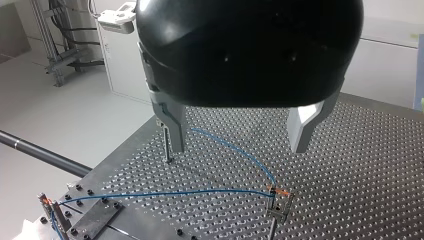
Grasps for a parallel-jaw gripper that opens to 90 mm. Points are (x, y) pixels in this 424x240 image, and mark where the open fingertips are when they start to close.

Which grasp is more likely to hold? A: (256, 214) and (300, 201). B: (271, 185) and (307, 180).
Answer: A

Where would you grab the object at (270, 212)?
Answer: [[260, 201], [297, 213]]

